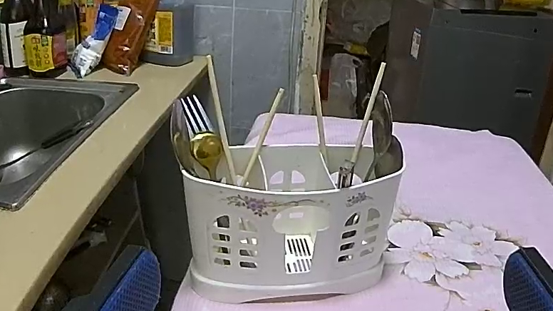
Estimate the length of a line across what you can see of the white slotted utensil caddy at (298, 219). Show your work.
Actual span ≈ 17.5 cm
Endpoints: (189, 229), (392, 212)
Span in the image = √((392 − 189)² + (229 − 212)²) = 204 px
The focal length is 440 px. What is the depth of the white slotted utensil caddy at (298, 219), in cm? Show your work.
Distance = focal length × actual span / span in the image = 440 × 17.5 / 204 = 37.7 cm
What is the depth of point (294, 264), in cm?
36.3
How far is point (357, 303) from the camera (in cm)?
38.7
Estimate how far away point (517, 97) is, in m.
1.465
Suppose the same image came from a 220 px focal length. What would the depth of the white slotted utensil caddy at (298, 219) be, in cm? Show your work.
Distance = focal length × actual span / span in the image = 220 × 17.5 / 204 = 18.9 cm
